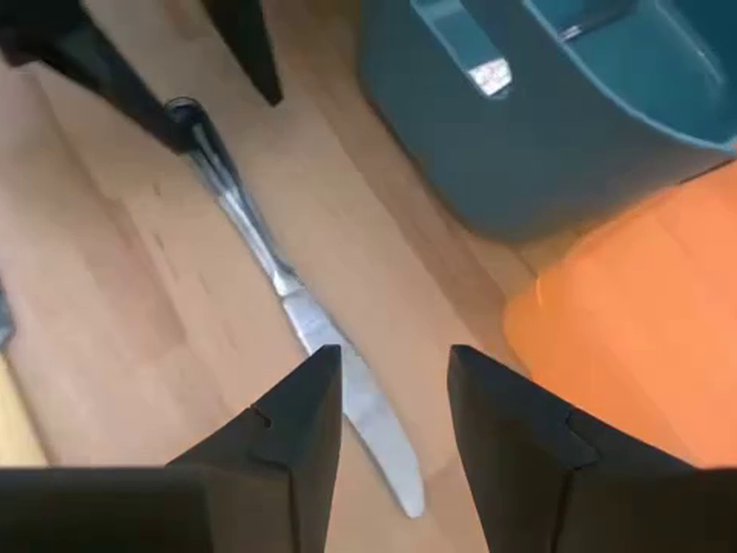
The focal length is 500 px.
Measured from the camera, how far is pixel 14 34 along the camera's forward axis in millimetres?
169

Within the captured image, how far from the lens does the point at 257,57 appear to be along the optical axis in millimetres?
205

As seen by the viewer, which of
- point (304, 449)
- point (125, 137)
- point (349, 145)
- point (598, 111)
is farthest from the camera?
point (349, 145)

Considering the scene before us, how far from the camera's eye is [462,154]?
8.29 inches

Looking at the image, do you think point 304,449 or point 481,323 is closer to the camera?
point 304,449

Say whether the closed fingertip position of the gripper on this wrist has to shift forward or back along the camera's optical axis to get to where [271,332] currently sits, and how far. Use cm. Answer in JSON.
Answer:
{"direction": "forward", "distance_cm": 10.7}

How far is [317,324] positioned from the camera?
0.22 m

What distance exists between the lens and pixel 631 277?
10.86 inches

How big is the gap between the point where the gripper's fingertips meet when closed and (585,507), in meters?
0.06

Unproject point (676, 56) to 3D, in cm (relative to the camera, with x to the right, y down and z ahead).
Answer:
(20.6, -14.8, 33.6)

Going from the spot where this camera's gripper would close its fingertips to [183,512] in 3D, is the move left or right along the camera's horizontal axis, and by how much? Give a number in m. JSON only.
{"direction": "left", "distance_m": 0.021}

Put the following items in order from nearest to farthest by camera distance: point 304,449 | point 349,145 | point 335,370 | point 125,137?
point 304,449 → point 335,370 → point 125,137 → point 349,145

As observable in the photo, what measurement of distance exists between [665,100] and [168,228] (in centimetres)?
31.1

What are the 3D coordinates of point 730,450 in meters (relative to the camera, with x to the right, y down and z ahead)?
(0.184, 0.089, 0.256)

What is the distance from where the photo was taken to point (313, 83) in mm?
264

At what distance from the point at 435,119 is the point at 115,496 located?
0.21 m

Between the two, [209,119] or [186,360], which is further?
[209,119]

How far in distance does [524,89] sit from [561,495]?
0.14 metres

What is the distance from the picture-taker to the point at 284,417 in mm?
70

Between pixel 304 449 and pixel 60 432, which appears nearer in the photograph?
pixel 304 449

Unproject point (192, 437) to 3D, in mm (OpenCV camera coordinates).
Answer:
(-70, 64, 196)

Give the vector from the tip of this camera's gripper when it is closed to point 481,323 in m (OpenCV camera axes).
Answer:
(0.047, 0.004, 0.134)

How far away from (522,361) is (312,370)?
0.581 feet

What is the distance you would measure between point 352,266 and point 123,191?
0.11 m

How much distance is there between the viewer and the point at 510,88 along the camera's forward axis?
6.80 inches

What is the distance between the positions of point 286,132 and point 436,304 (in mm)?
114

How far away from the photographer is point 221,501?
1.35 inches
